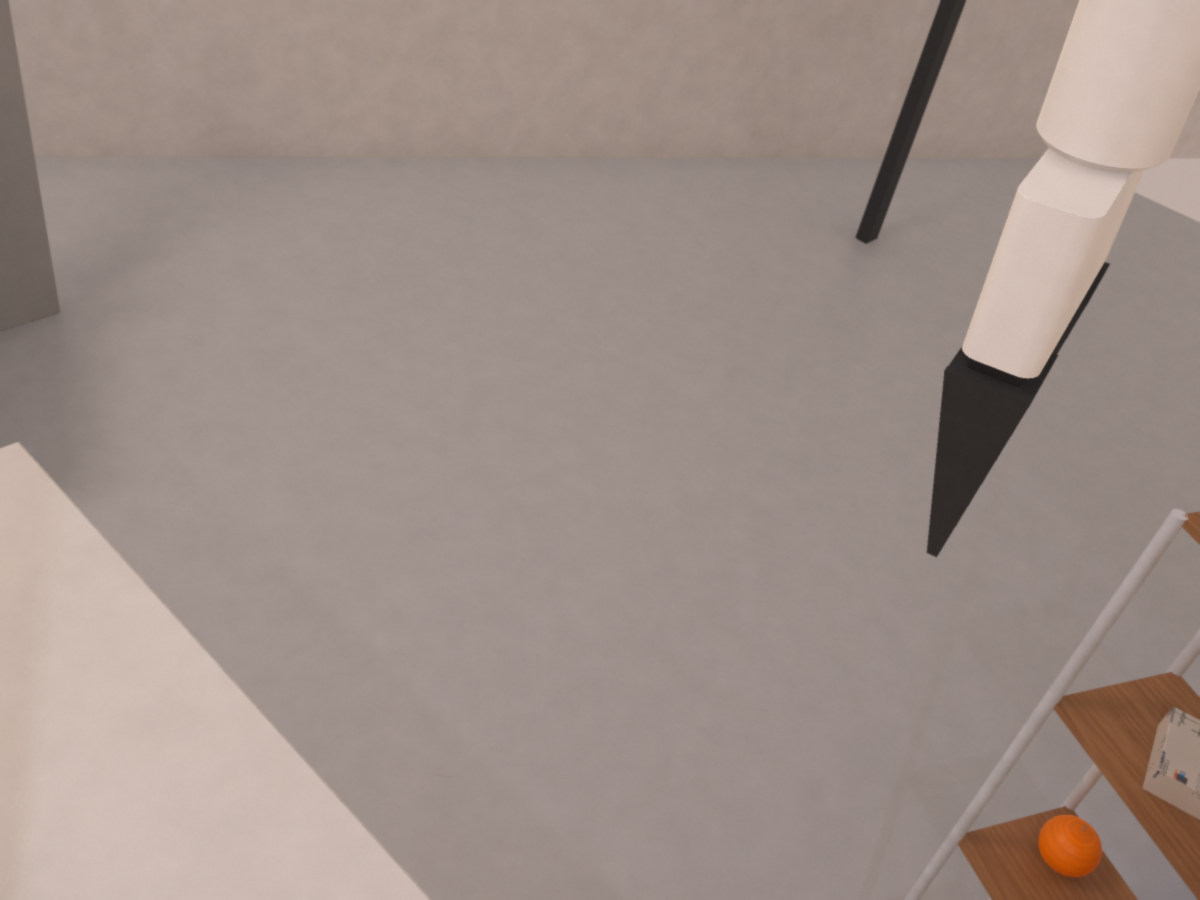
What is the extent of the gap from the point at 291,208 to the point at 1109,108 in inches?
107.74

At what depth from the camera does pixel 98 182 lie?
2783 millimetres

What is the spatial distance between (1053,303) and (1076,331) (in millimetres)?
2978

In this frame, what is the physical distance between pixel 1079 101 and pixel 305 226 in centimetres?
265.1

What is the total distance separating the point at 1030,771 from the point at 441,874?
1.000m

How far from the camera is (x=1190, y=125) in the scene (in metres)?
4.150

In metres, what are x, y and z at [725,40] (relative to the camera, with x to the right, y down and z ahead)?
(0.370, -1.208, 3.269)

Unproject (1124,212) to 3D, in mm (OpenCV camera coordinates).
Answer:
(190, -86, 401)

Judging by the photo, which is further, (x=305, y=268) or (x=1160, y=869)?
(x=305, y=268)

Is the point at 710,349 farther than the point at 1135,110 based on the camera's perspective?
Yes

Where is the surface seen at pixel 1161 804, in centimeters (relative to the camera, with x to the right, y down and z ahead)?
(48.3, 30.5, 95.2)

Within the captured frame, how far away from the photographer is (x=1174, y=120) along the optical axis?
33.4 cm

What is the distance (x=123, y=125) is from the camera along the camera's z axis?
112.25 inches

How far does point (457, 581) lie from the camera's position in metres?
1.971

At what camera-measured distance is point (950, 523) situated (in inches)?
17.00

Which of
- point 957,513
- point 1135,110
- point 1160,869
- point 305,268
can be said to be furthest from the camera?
point 305,268

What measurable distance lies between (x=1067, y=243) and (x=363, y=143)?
299.4 cm

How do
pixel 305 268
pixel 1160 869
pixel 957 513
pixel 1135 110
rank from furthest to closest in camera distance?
pixel 305 268 > pixel 1160 869 > pixel 957 513 > pixel 1135 110

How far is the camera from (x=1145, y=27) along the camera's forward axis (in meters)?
0.316

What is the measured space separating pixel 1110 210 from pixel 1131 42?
0.048 metres

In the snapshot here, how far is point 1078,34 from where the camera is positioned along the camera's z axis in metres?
0.333

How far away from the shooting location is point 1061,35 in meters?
3.671

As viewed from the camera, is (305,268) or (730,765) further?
(305,268)
